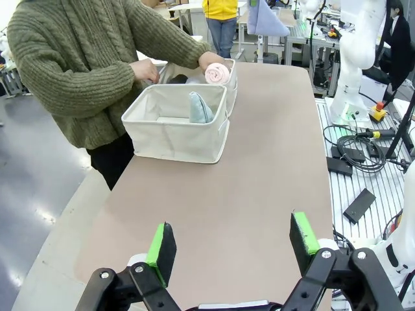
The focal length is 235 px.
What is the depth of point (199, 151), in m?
0.65
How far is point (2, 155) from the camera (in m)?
2.38
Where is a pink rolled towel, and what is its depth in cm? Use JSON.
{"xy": [218, 74], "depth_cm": 75.1}
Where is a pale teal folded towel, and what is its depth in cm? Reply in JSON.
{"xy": [199, 107], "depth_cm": 58.3}
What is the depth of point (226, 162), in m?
0.68
